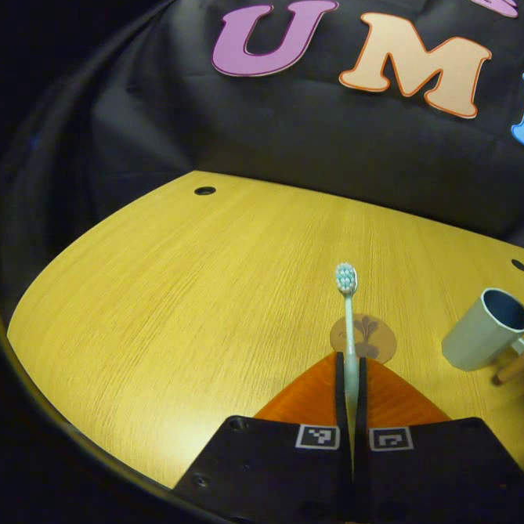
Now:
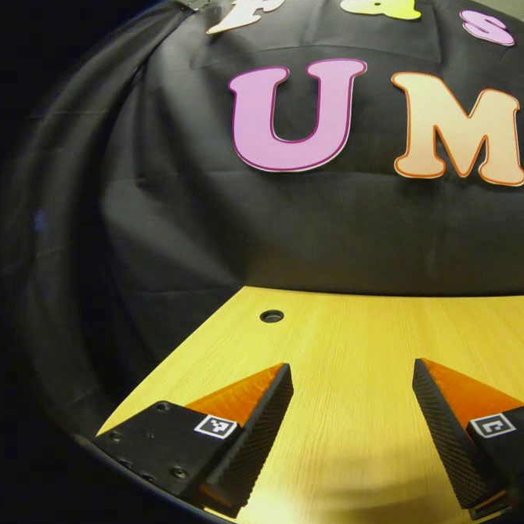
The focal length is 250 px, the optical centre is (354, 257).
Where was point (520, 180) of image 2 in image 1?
[470, 114]
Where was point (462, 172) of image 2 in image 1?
[406, 92]
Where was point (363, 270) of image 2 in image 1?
[296, 165]
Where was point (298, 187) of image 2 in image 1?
[255, 90]
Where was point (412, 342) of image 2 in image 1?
[313, 226]
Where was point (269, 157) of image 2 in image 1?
[236, 66]
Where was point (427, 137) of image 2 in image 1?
[377, 60]
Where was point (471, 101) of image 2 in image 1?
[437, 42]
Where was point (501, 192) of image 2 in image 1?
[447, 119]
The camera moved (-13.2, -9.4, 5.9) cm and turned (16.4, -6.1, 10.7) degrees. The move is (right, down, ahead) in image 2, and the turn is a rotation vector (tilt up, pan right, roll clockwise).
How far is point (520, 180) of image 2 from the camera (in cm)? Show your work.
In image 1: (470, 114)
Lens distortion: too large to triangulate
Depth ~ 49.6 cm
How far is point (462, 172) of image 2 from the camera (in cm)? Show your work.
In image 1: (406, 92)
Lens distortion: too large to triangulate
Depth ~ 49.2 cm
